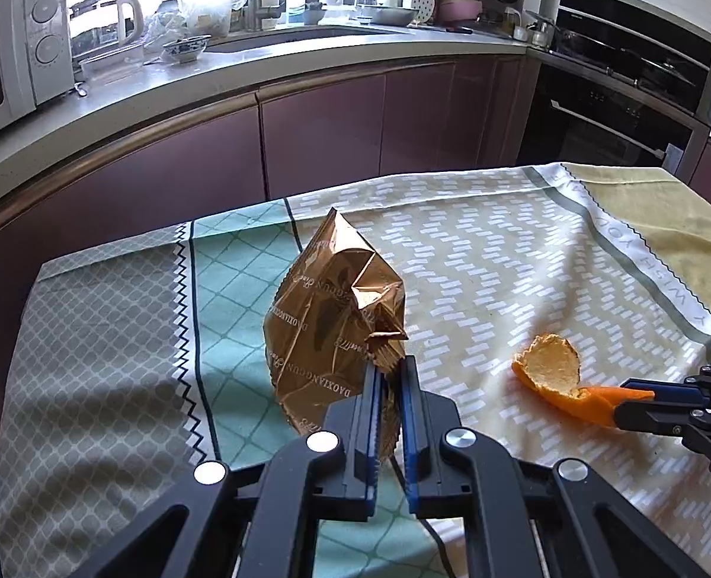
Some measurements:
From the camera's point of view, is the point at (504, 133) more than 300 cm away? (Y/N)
N.
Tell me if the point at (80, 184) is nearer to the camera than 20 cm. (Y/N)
N.
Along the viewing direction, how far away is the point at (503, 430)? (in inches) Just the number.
7
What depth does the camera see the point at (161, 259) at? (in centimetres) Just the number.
26
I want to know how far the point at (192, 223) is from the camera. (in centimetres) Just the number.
28
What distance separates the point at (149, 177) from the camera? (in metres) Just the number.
0.44
